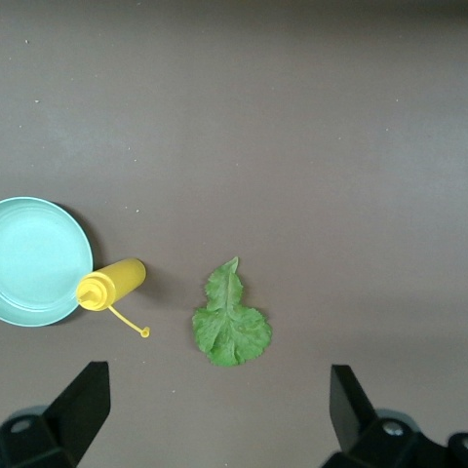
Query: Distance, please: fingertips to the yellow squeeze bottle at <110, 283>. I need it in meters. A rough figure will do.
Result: 0.33 meters
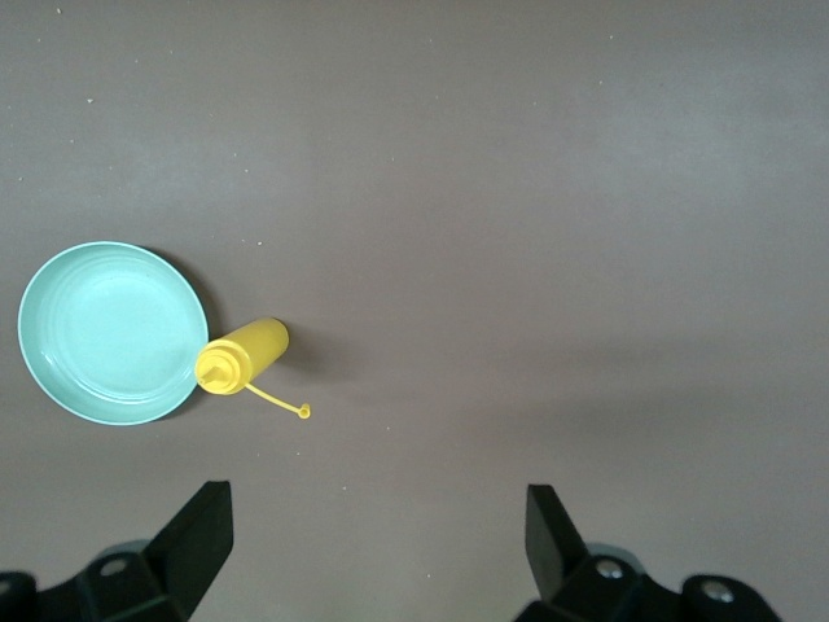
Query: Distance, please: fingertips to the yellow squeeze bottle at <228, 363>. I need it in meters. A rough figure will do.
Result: 0.28 meters
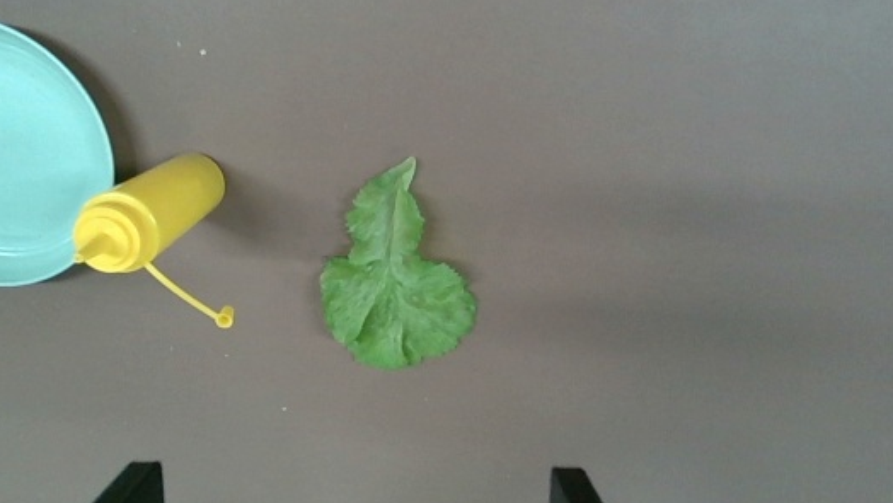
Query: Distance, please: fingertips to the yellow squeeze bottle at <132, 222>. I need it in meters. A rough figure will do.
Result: 0.25 meters
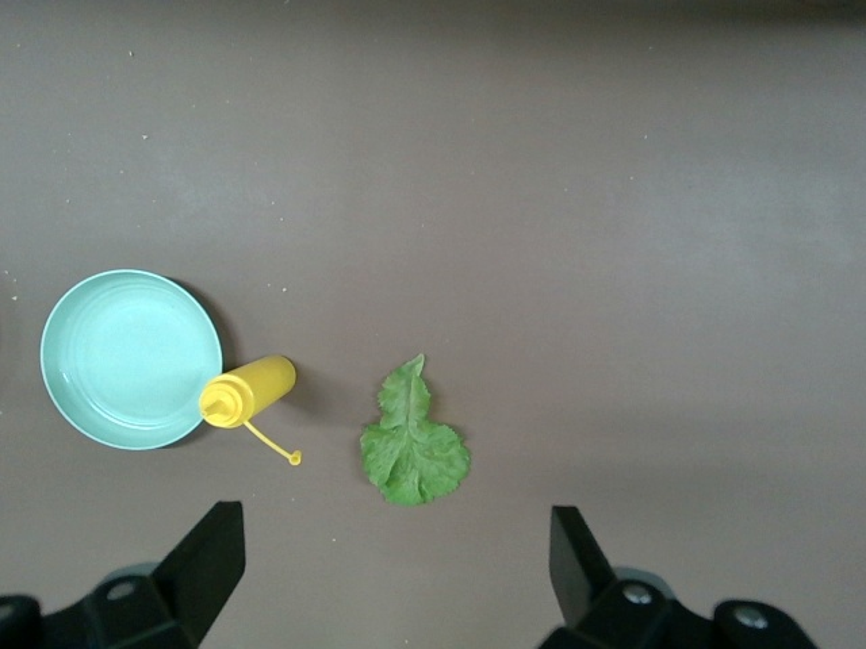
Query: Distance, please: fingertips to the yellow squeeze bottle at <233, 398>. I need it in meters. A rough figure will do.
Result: 0.32 meters
